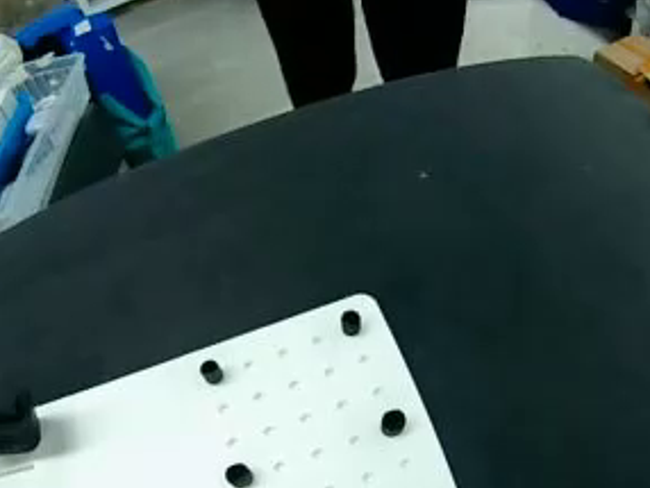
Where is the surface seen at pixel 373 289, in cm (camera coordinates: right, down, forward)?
(3.0, 2.6, 28.9)

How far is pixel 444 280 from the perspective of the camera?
29.0 cm

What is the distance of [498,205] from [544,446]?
0.543ft

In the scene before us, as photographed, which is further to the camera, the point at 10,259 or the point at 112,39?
the point at 112,39

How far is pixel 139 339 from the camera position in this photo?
277mm

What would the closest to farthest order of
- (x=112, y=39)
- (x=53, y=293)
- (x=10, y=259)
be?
(x=53, y=293)
(x=10, y=259)
(x=112, y=39)

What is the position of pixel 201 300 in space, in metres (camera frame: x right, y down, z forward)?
(-0.078, 0.035, 0.292)

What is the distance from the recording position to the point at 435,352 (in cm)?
26.0

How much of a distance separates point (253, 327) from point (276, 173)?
0.436ft

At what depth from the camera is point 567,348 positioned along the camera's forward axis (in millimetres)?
258

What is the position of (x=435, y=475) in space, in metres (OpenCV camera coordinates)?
(0.059, 0.107, 0.211)

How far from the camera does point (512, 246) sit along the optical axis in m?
0.304

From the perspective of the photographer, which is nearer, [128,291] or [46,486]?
[46,486]

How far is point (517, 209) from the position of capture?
324mm

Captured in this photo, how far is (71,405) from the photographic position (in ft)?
0.793

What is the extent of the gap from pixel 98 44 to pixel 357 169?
100.4cm

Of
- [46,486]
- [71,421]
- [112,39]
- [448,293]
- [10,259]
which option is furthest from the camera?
[112,39]

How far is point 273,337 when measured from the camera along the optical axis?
263 millimetres

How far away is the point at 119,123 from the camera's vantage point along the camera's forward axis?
3.871 feet

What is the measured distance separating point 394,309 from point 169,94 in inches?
73.80

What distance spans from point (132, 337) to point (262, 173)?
6.20 inches

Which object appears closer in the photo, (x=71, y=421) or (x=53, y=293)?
(x=71, y=421)

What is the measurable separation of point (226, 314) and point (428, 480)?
0.502 feet
